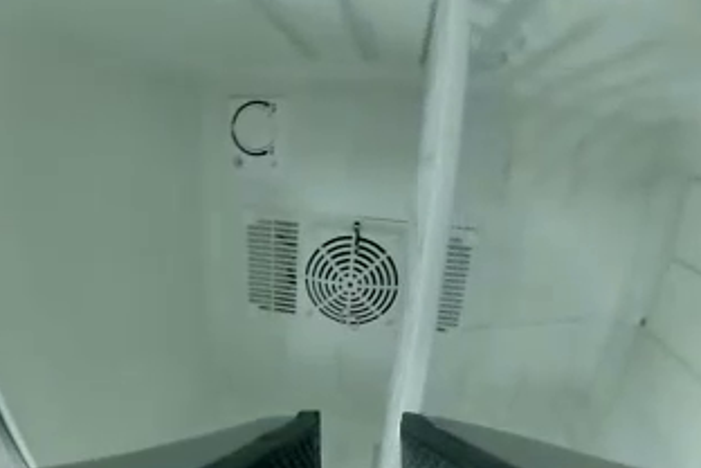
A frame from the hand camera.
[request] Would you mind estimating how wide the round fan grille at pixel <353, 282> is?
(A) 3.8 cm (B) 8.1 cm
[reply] B
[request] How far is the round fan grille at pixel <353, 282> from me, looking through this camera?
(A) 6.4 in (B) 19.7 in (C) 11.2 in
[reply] C
